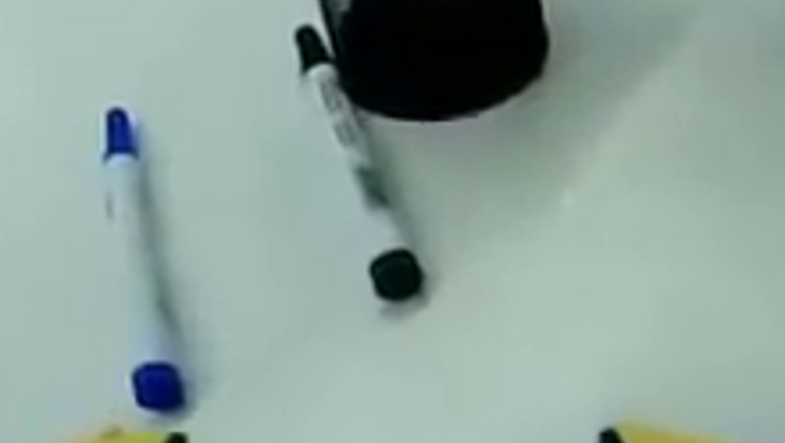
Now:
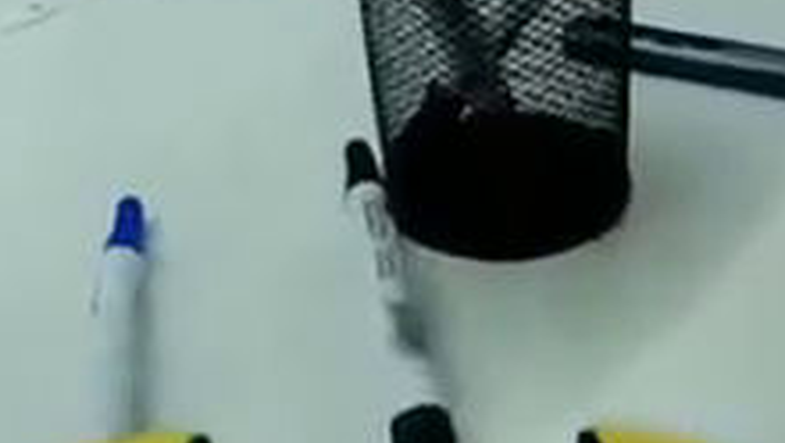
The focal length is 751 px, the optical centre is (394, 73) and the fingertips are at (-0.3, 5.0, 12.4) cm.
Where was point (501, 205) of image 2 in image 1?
[436, 70]
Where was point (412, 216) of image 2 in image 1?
[361, 88]
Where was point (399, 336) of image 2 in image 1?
[366, 195]
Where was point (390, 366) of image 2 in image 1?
[362, 220]
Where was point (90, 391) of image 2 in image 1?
[119, 286]
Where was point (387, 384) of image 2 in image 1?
[361, 235]
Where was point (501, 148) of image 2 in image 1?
[431, 19]
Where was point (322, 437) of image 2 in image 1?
[312, 288]
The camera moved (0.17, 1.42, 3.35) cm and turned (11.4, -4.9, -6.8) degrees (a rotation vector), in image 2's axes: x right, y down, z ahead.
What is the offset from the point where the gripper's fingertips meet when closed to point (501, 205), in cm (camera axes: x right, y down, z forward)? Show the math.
Match in image 1: (436, 70)
Lens distortion: small
Corrected for the turn = (436, 70) rotated by (-11.4, 4.9, 6.8) degrees = (493, 231)
Parallax in y = 231 - 205 = 26 px
Pixels from centre = 231 - 73 = 158 px
Depth = (focal length × move down - pixels from centre × move ahead) / parallax = (751 × 1.42 - 158 × 3.35) / 26 = (1066.42 - 529.3) / 26 = 537.12 / 26 = 20.7 cm
Right of the camera = (x - centre x) × depth / focal length = (501 - 394) × 20.7 / 751 = 2.9 cm
Down from the camera = (y - centre y) × depth / focal length = (205 - 73) × 20.7 / 751 = 3.6 cm
Offset = (right, down, depth) - fingertips = (2.9, 3.6, 20.7) - (-0.3, 5.0, 12.4) = (3.2, -1.4, 8.3) cm
If I closed now, would that point be between the fingertips? no
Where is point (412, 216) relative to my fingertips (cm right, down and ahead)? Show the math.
Match in image 1: (361, 88)
Lens distortion: small
Corrected for the turn = (361, 88) rotated by (-11.4, 4.9, 6.8) degrees = (415, 240)
Parallax in y = 240 - 216 = 24 px
Pixels from centre = 240 - 73 = 167 px
Depth = (focal length × move down - pixels from centre × move ahead) / parallax = (751 × 1.42 - 167 × 3.35) / 24 = (1066.42 - 559.45) / 24 = 506.97 / 24 = 21.1 cm
Right of the camera = (x - centre x) × depth / focal length = (412 - 394) × 21.1 / 751 = 0.5 cm
Down from the camera = (y - centre y) × depth / focal length = (216 - 73) × 21.1 / 751 = 4.0 cm
Offset = (right, down, depth) - fingertips = (0.5, 4.0, 21.1) - (-0.3, 5.0, 12.4) = (0.8, -1.0, 8.7) cm
If I closed now, would that point be between the fingertips? no
